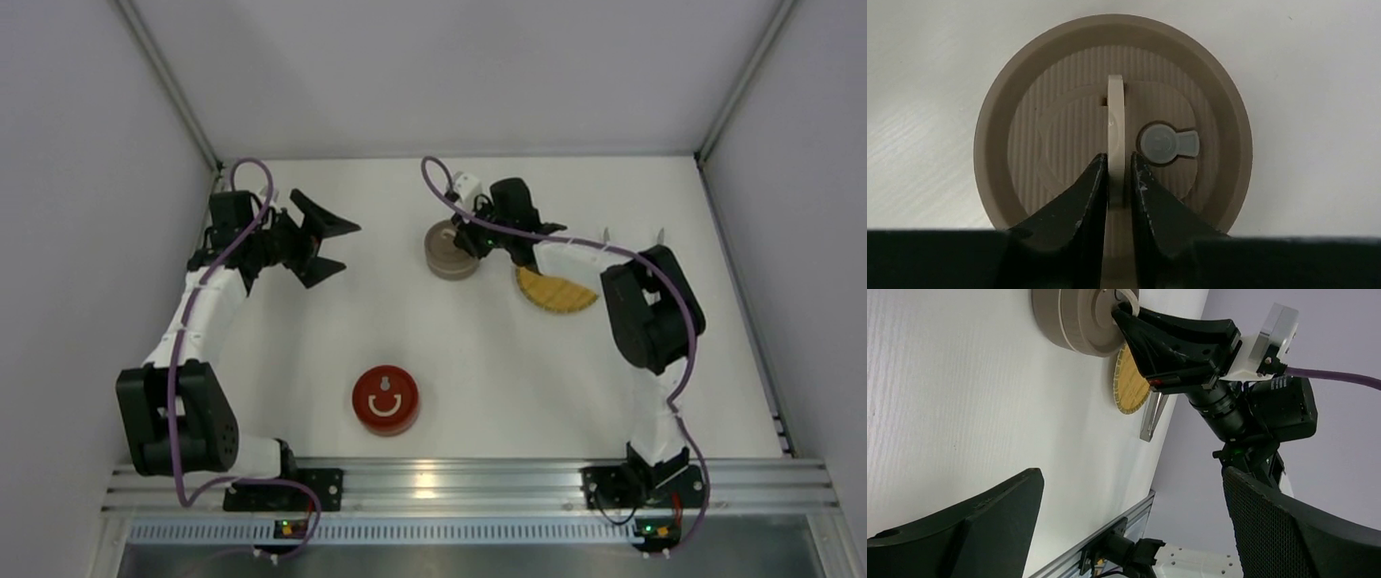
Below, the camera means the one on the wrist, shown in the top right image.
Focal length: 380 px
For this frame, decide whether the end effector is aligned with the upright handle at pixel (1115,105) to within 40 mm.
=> Yes.
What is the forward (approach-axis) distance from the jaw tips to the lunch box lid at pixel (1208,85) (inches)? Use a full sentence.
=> The along-axis distance from the fingertips to the lunch box lid at pixel (1208,85) works out to 1.3 in.
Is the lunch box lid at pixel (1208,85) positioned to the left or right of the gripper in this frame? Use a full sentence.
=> To line up with the lunch box lid at pixel (1208,85), the gripper must shift right.
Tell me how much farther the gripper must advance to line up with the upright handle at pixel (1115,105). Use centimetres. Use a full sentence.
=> In the pointing direction, the distance still to close between the jaws and the upright handle at pixel (1115,105) is 0.7 cm.
